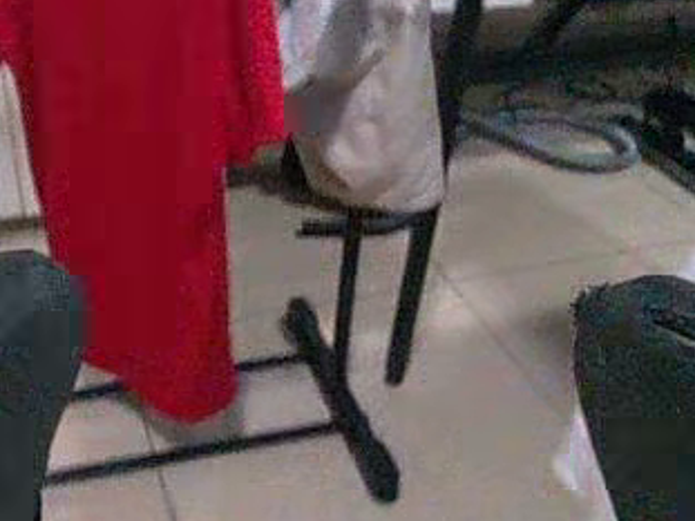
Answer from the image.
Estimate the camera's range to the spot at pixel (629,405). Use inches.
Looking through the camera, the spot at pixel (629,405) is about 3.6 in away.
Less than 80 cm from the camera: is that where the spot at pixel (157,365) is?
No.
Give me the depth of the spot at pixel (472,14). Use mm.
The camera sees the spot at pixel (472,14) at a depth of 972 mm.
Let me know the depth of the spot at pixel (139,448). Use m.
In camera coordinates, the spot at pixel (139,448) has a depth of 1.132 m.
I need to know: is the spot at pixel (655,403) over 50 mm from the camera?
Yes.
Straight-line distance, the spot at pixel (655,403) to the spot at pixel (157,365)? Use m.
The Euclidean distance from the spot at pixel (655,403) to the spot at pixel (157,365) measures 0.953 m.
